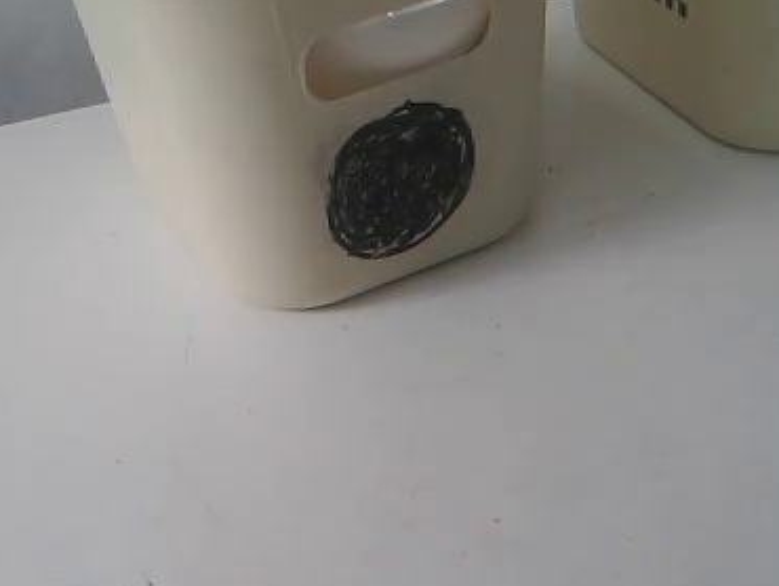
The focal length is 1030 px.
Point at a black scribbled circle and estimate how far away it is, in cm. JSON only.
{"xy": [401, 176], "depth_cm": 43.0}
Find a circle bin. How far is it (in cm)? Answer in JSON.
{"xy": [316, 176], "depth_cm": 41.5}
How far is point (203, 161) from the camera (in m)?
0.415
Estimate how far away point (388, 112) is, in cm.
40.8
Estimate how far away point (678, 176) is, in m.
0.504
